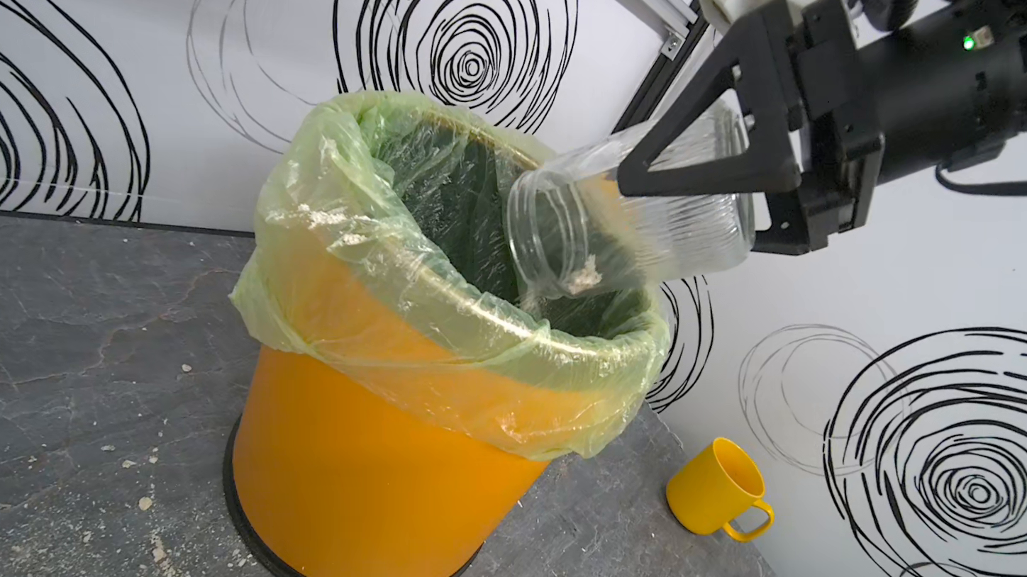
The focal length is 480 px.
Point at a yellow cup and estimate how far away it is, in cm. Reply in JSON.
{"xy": [716, 485], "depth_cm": 56.5}
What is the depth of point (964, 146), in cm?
19.4
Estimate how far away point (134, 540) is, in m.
0.309
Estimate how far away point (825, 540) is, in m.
0.662
